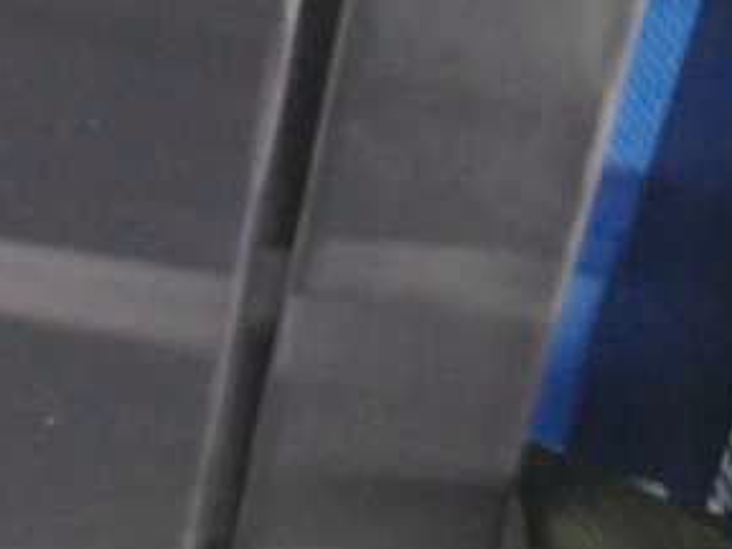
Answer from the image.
[request] How far away from the viewer does the box at pixel <196, 232> sit? (Unit: cm) A rough figure will do.
[reply] The box at pixel <196, 232> sits about 11cm away.
[request] So is the surface at <179, 438> further from the camera than 7.1cm, would you say? Reply YES or NO.
[reply] YES.
[request] Could you estimate how far the surface at <565, 191> is from the camera? (Unit: cm) A rough figure will do.
[reply] Roughly 12cm from the viewpoint.
[request] Say whether the surface at <52, 204> is located less than 20cm from the camera that shot this. Reply YES or NO.
[reply] YES.
[request] For the surface at <626, 242> and the surface at <291, 148>, how much farther from the camera is the first? (Unit: cm) A rough figure will do.
[reply] 9cm behind.
